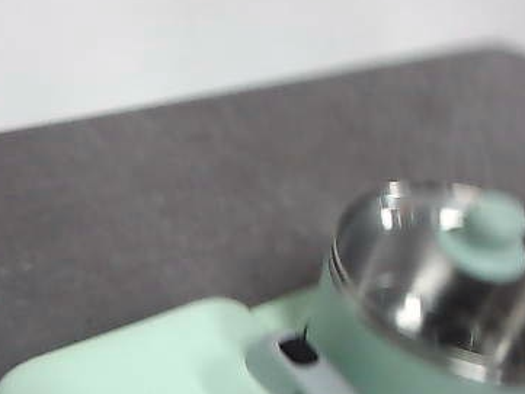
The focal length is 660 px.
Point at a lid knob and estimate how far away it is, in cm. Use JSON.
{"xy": [486, 246], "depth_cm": 35.7}
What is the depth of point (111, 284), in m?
0.54
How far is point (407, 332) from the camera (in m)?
0.34
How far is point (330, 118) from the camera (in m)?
0.78
